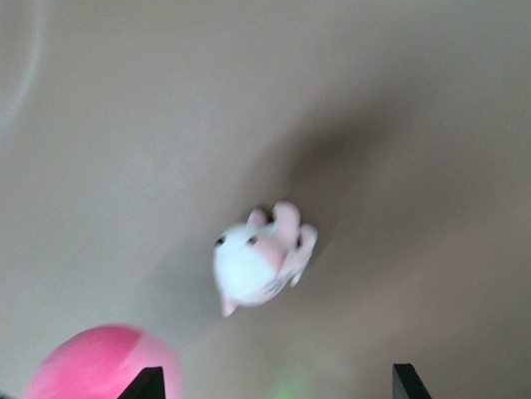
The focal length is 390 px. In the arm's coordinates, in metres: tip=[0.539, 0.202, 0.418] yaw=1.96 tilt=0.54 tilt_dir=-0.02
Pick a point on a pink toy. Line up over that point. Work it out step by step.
Pink toy: pixel (258, 255)
Where the gripper would land: (366, 95)
Offset right in the picture ≈ -0.115 m
Offset up in the picture ≈ -0.178 m
Picture right, in the arm's axes = (cos(yaw), sin(yaw)) = (cos(1.96), sin(1.96)) = (-0.379, 0.925)
Picture up, in the arm's axes = (-sin(yaw), cos(yaw)) = (-0.925, -0.379)
Move = offset right * picture right + offset up * picture up = -0.115 * (-0.379, 0.925) + (-0.178) * (-0.925, -0.379) = (0.208, -0.039) m
Goal = tip + move = (0.539, 0.202) + (0.208, -0.039) = (0.747, 0.163) m
Distance to move = sqrt(0.208^2 + (-0.039)^2) = 0.212 m
Lined up to begin with (within 0.02 m)? 0.212 >= 0.02, so no
